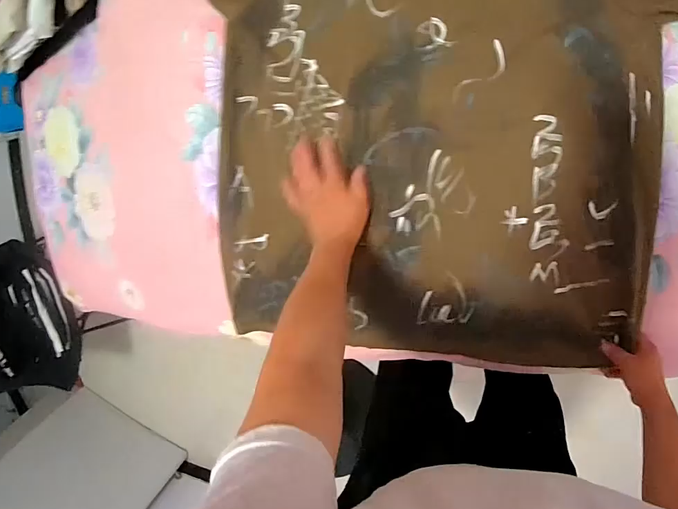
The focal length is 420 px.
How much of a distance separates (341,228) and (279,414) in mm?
279

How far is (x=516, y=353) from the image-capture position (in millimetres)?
569

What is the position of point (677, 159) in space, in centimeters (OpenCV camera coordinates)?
(41.7, -11.8, 39.3)

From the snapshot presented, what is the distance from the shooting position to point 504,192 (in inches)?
19.31

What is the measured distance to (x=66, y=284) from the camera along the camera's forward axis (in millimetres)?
974

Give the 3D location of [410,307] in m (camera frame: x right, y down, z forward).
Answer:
(0.102, 0.077, 0.601)

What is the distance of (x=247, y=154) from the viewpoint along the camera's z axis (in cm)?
60.3

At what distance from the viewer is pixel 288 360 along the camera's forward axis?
0.372 metres

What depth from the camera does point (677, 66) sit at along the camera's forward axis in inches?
13.90

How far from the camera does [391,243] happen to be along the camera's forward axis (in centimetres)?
57.4

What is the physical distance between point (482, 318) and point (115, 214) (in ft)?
2.259

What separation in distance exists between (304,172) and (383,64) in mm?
178

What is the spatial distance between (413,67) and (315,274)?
28.7cm

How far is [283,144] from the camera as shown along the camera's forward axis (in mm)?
575

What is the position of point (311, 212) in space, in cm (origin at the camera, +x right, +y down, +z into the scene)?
(-3.7, -5.6, 57.0)

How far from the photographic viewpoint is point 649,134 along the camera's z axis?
396 mm
